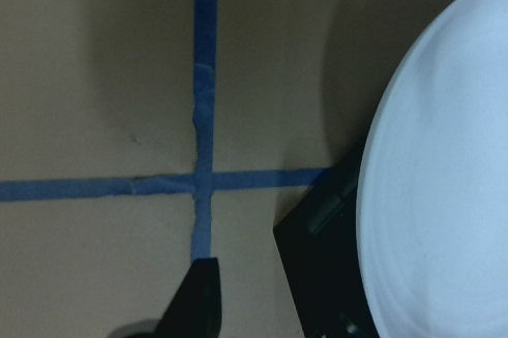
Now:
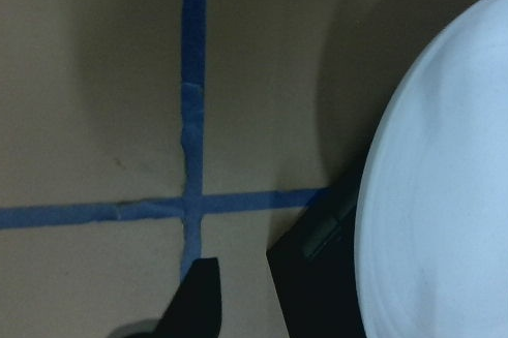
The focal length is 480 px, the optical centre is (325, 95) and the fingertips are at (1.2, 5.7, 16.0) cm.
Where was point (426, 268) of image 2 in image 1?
[425, 241]
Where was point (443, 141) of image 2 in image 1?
[442, 121]
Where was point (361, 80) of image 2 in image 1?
[364, 63]
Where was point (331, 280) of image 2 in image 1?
[334, 252]
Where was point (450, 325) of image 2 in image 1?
[448, 298]
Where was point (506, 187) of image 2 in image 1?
[503, 168]
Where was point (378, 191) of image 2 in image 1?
[378, 168]
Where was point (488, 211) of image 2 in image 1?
[486, 191]
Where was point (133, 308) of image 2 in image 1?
[147, 280]
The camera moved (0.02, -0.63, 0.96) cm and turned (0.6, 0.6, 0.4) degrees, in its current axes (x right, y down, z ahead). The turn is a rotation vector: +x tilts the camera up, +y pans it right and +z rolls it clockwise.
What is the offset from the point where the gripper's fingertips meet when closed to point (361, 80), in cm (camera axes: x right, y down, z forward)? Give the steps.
In image 1: (364, 63)
Lens distortion: small
Without the rotation = (364, 63) rotated by (-0.6, -0.6, -0.4) degrees = (359, 68)
Shift in y = 68 - 80 = -12 px
Pixels from centre = 68 - 95 = -27 px
Depth = (focal length * move down - pixels from centre * move ahead) / shift = (480 * (-0.63) - (-27) * 0.96) / (-12) = (-302.4 - (-25.92)) / (-12) = -276.48 / (-12) = 23.0 cm
Right of the camera = (x - centre x) * depth / focal length = (361 - 325) * 23.0 / 480 = 1.7 cm
Down from the camera = (y - centre y) * depth / focal length = (80 - 95) * 23.0 / 480 = -0.7 cm
Offset = (right, down, depth) - fingertips = (1.7, -0.7, 23.0) - (1.2, 5.7, 16.0) = (0.5, -6.4, 7.0) cm
Would closing now pinch that exact spot? no
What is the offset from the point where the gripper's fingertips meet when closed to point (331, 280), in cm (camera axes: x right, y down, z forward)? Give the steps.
In image 1: (334, 252)
Lens distortion: small
Without the rotation = (334, 252) rotated by (-0.6, -0.6, -0.4) degrees = (330, 258)
Shift in y = 258 - 280 = -22 px
Pixels from centre = 258 - 95 = 163 px
Depth = (focal length * move down - pixels from centre * move ahead) / shift = (480 * (-0.63) - 163 * 0.96) / (-22) = (-302.4 - 156.48) / (-22) = -458.88 / (-22) = 20.9 cm
Right of the camera = (x - centre x) * depth / focal length = (331 - 325) * 20.9 / 480 = 0.3 cm
Down from the camera = (y - centre y) * depth / focal length = (280 - 95) * 20.9 / 480 = 8.1 cm
Offset = (right, down, depth) - fingertips = (0.3, 8.1, 20.9) - (1.2, 5.7, 16.0) = (-0.9, 2.4, 4.9) cm
Would closing now pinch that exact spot? no
